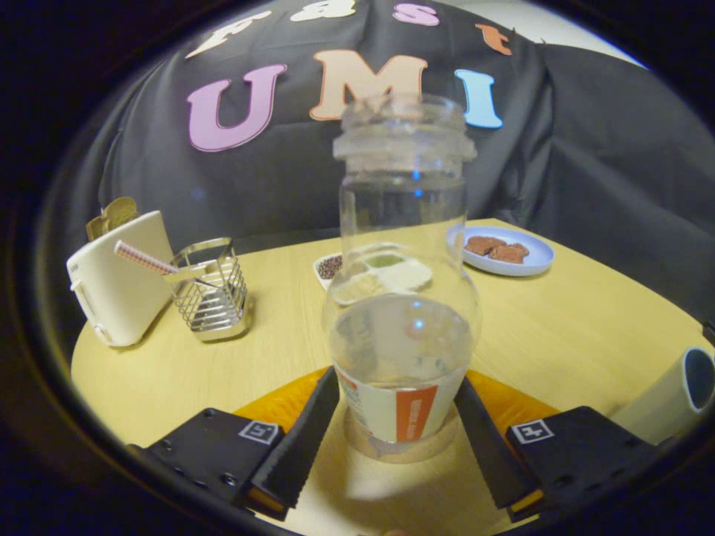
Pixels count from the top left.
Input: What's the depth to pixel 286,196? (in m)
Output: About 0.544 meters
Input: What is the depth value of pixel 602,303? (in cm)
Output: About 24.0 centimeters
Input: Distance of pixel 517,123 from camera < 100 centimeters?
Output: Yes
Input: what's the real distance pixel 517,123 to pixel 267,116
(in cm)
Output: About 79.9 centimeters
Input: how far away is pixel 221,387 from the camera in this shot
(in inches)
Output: About 6.7 inches
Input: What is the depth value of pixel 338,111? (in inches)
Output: About 18.7 inches
